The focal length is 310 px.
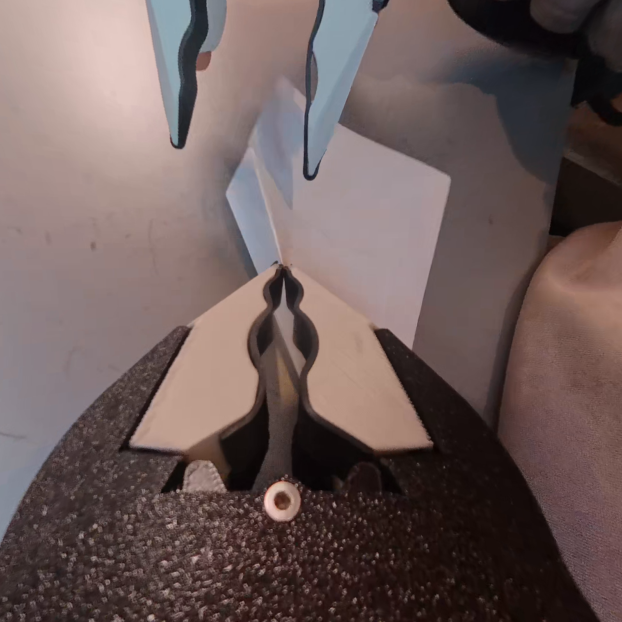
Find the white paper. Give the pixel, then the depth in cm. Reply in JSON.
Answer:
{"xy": [368, 235], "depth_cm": 20.8}

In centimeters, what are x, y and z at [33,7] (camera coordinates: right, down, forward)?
(-17.8, -19.4, 18.0)

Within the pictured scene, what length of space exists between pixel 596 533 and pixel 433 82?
0.310 metres

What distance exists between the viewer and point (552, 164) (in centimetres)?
27.8

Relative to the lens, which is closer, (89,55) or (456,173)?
(89,55)

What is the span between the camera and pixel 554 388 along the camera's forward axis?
0.181 metres

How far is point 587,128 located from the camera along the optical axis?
149.8 cm

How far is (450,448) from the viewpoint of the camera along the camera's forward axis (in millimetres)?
68

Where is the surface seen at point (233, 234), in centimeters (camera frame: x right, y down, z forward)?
(-4.7, -4.6, 18.1)

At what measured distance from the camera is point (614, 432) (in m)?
0.154

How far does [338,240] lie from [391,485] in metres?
0.159

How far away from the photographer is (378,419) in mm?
72

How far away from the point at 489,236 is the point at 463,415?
20.2 cm

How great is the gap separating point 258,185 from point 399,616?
0.647 ft

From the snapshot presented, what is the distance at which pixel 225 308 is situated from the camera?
0.103 metres

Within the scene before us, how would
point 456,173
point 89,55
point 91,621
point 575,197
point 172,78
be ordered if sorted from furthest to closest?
point 575,197, point 456,173, point 89,55, point 172,78, point 91,621

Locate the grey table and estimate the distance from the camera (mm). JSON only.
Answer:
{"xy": [36, 211], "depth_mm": 152}

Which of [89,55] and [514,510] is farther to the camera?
[89,55]

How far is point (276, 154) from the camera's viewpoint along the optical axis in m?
0.204
